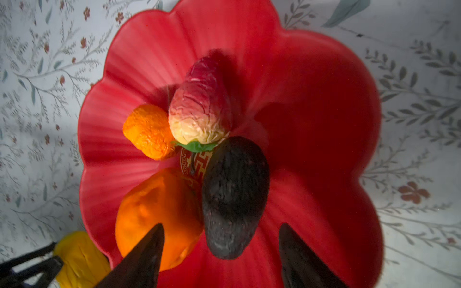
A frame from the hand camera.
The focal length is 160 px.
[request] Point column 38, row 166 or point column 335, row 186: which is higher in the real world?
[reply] point column 335, row 186
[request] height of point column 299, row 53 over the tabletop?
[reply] 48 mm
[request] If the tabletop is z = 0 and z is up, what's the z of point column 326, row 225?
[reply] 34 mm
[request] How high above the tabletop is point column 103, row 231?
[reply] 43 mm
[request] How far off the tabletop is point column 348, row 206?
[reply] 45 mm
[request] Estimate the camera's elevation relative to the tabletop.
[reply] 152 mm
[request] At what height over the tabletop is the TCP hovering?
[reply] 65 mm
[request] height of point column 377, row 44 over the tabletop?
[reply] 0 mm
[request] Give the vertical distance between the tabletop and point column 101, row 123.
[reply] 39 mm
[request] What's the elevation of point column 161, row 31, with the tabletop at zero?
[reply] 43 mm
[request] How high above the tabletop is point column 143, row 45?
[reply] 40 mm
